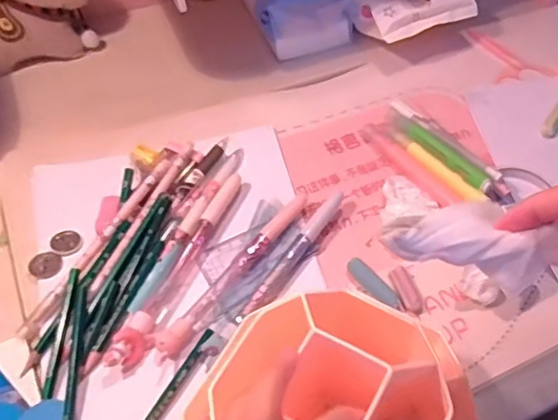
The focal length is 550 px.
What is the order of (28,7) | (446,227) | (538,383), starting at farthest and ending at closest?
(28,7)
(538,383)
(446,227)

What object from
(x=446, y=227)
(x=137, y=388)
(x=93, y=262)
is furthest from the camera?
(x=93, y=262)

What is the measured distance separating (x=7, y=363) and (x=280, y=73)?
0.361 m

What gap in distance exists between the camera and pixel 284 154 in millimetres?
536

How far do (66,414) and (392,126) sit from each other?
1.185 feet

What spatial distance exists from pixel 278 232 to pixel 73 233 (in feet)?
0.545

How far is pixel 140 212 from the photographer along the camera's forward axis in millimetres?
482

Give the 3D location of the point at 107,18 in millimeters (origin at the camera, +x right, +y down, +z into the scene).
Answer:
(-175, -203, 668)

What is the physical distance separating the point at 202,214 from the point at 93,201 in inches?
4.14

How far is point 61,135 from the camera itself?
0.589 meters

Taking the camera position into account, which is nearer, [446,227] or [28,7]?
[446,227]

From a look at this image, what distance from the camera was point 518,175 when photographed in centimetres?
49.8

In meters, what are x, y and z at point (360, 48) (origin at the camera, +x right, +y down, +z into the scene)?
(0.095, -0.178, 0.622)

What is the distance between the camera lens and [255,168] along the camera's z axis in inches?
20.71

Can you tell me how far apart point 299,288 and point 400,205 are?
116 mm

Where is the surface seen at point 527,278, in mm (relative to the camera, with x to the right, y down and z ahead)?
(123, 33, 249)

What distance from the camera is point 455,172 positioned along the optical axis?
1.572ft

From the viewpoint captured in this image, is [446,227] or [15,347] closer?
[446,227]

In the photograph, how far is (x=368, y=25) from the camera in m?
0.600

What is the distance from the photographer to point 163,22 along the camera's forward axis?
666mm

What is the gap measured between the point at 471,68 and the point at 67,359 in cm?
48.1

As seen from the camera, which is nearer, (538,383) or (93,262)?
(538,383)

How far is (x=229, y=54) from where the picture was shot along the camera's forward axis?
626 mm
